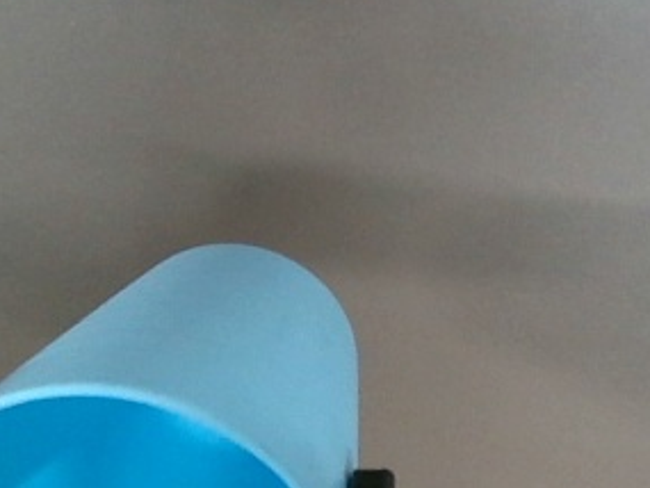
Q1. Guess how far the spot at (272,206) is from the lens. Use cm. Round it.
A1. 30 centimeters or so.

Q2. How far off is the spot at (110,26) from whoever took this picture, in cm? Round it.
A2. 28 centimeters or so.

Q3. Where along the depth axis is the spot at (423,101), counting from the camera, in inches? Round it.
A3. Estimated at 11 inches.

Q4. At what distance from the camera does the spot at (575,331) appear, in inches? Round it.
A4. 12 inches, roughly.

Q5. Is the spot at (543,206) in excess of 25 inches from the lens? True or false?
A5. false

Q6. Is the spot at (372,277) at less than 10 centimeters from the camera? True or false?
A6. false

